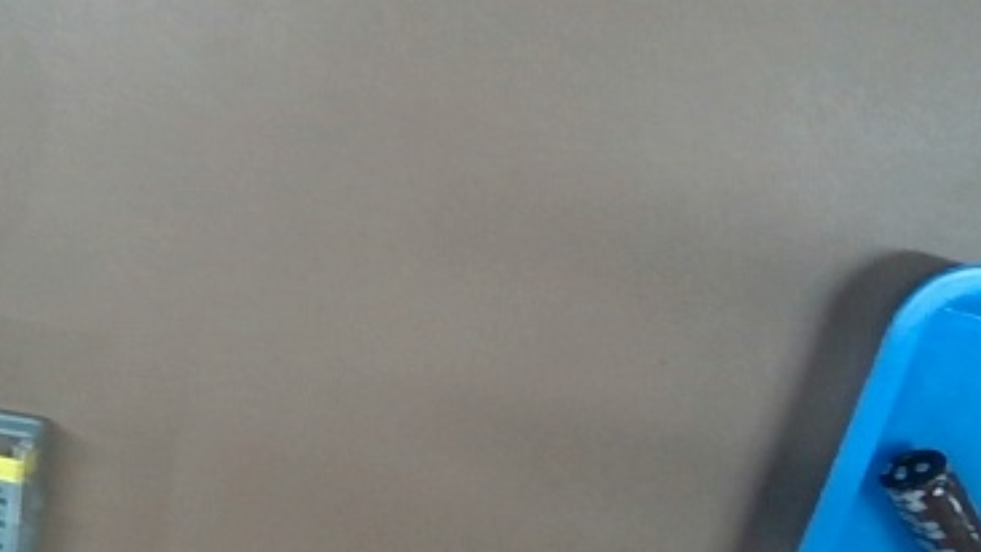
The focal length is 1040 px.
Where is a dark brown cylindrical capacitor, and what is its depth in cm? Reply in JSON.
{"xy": [936, 507], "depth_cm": 44.9}
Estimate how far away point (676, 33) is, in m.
0.439
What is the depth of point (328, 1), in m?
0.438
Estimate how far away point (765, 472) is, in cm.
48.1
